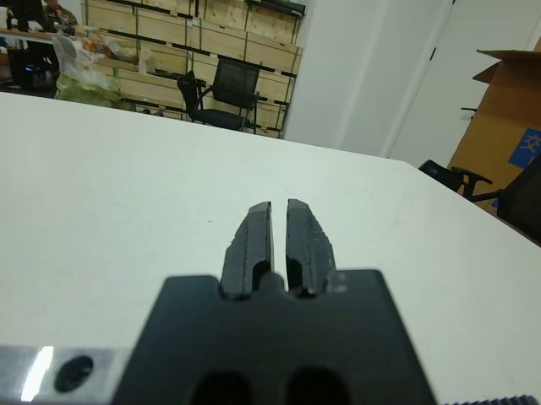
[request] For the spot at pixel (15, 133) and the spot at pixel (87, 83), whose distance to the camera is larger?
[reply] the spot at pixel (87, 83)
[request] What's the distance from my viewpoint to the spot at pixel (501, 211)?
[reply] 1.07 metres
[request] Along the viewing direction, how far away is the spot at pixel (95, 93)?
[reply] 1.84 metres
